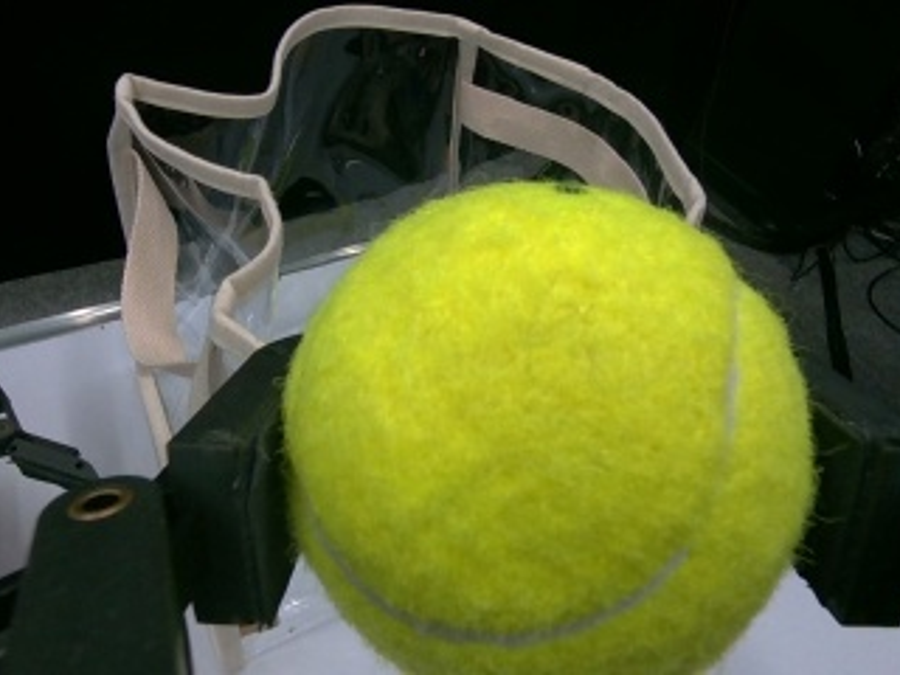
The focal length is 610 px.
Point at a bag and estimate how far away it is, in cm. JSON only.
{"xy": [412, 108], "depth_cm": 37.5}
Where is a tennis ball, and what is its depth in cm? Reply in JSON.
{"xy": [547, 428], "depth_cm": 5.8}
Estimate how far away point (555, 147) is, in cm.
34.5
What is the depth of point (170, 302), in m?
0.279
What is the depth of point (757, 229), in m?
1.625
